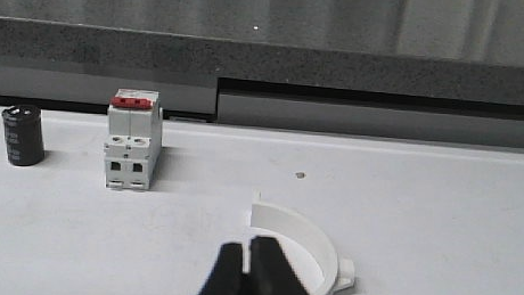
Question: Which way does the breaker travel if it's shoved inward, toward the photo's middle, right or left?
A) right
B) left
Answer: A) right

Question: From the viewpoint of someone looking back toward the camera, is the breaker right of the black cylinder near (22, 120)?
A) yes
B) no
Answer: B) no

